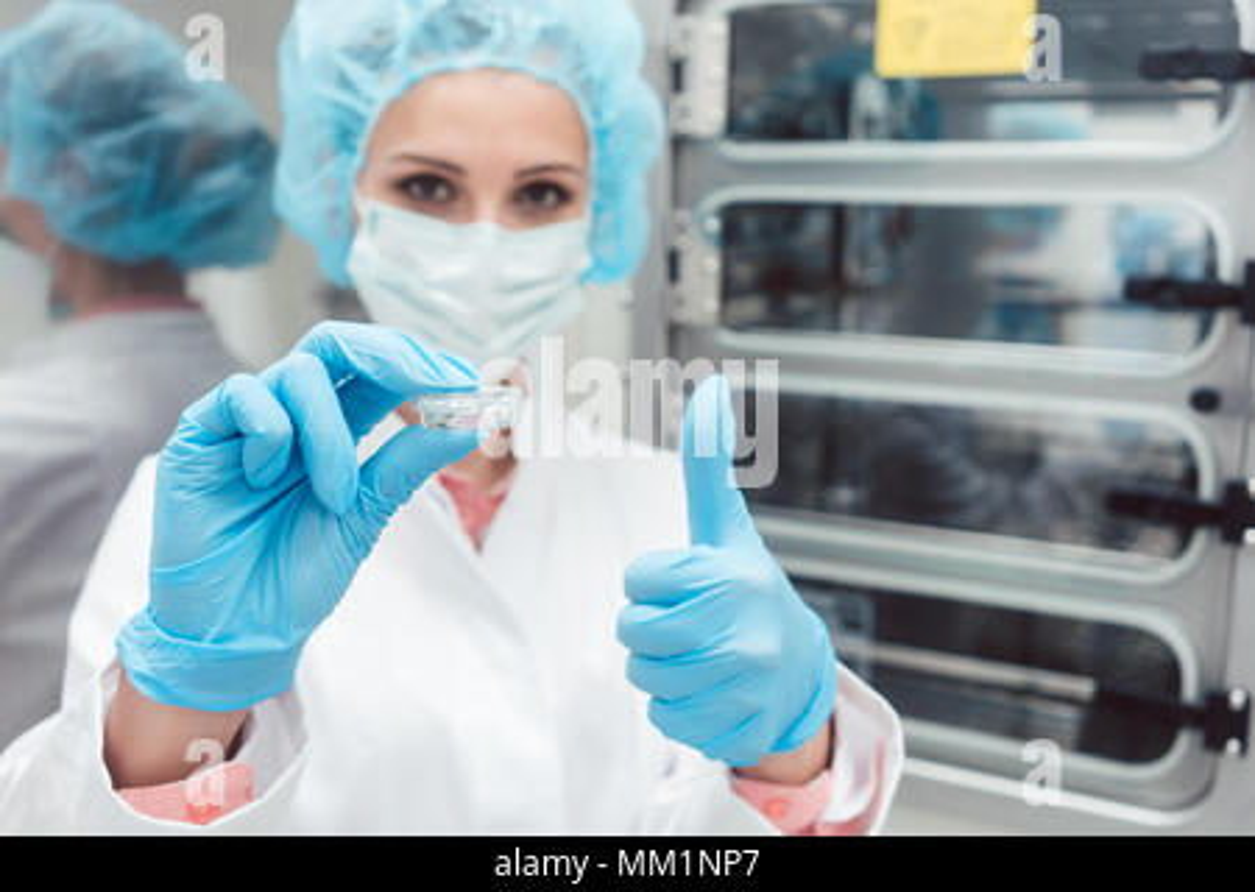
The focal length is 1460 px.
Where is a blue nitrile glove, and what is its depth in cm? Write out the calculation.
Location: (726, 617)
Endpoints: (698, 388), (748, 765)
Span in pixels = sqrt((748 - 698)**2 + (765 - 388)**2) = 380 px
True span ~ 17.8 cm
Distance from the camera = focal length * true span / span in pixels = 1460 * 17.8 / 380 = 68.4 cm
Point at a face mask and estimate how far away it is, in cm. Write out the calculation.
Location: (469, 280)
Endpoints: (350, 266), (581, 294)
Span in pixels = sqrt((581 - 350)**2 + (294 - 266)**2) = 233 px
True span ~ 12.9 cm
Distance from the camera = focal length * true span / span in pixels = 1460 * 12.9 / 233 = 80.8 cm
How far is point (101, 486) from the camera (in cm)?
94.3
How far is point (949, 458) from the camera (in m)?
1.166
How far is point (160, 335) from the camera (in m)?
0.930
